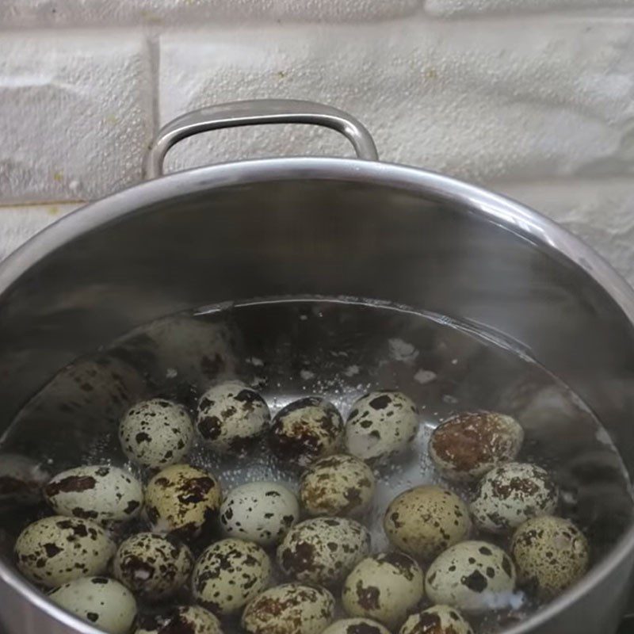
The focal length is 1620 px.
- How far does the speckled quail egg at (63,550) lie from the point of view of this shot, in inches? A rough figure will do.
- 22 in
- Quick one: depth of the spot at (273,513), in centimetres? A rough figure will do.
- 58 cm
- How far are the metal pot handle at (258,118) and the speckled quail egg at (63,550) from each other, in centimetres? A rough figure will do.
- 17 cm
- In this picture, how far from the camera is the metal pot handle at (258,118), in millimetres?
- 586 mm
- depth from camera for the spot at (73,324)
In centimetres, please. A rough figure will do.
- 63 cm
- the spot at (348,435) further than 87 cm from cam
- no
